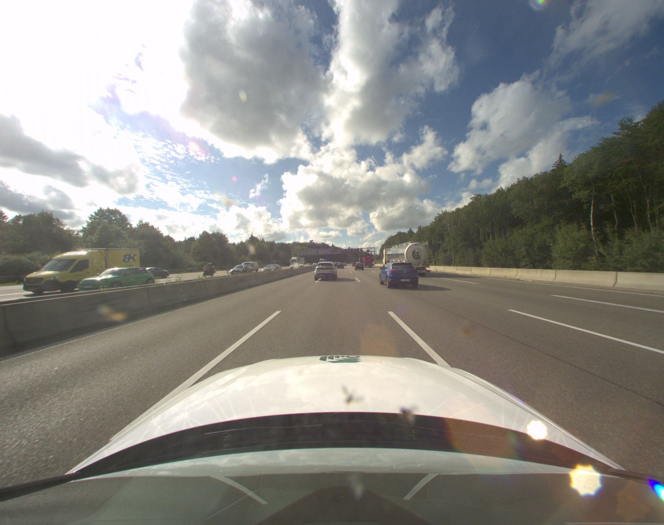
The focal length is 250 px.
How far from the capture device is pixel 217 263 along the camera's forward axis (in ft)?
226

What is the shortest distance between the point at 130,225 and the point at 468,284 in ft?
238

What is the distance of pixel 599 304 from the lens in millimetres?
8104

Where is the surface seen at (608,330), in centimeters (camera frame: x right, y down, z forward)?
(580, 145, 530)

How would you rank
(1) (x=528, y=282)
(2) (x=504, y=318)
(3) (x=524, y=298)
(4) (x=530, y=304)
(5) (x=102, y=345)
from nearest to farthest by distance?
(5) (x=102, y=345)
(2) (x=504, y=318)
(4) (x=530, y=304)
(3) (x=524, y=298)
(1) (x=528, y=282)

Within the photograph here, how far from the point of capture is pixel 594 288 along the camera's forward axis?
12.6 m

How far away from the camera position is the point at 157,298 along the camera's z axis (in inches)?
346

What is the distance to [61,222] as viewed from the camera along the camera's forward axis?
5244 cm

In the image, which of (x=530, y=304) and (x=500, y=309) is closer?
(x=500, y=309)

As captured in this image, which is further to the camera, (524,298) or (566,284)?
(566,284)

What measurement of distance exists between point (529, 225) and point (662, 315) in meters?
51.3

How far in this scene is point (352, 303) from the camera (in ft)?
30.4

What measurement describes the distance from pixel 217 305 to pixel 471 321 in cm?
833

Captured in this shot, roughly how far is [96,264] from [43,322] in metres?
15.4

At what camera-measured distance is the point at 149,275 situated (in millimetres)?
16873

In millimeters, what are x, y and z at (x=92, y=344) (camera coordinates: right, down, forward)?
(-4849, 1627, 4928)

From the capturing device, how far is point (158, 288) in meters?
8.92

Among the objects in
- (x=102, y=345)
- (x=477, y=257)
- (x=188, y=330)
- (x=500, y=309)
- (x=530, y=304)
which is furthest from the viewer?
(x=477, y=257)

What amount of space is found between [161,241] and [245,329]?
58142 mm

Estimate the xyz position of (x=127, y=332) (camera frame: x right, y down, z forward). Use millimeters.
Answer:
(-4731, 1599, 5613)

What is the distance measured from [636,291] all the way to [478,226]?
195 ft

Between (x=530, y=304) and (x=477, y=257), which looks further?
(x=477, y=257)

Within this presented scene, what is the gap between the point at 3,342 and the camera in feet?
15.3
